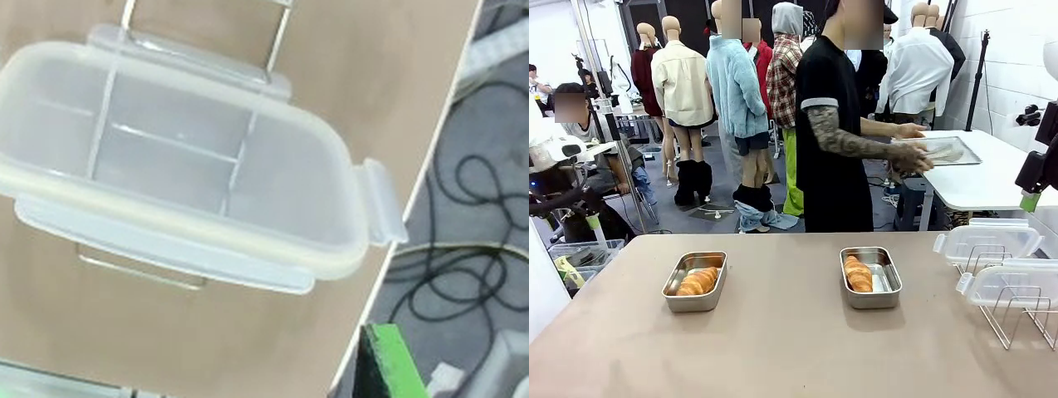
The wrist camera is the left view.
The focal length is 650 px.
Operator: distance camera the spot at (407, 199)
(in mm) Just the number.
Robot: 441
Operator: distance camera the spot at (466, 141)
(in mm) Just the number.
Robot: 1402
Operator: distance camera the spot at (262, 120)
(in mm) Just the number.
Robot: 362
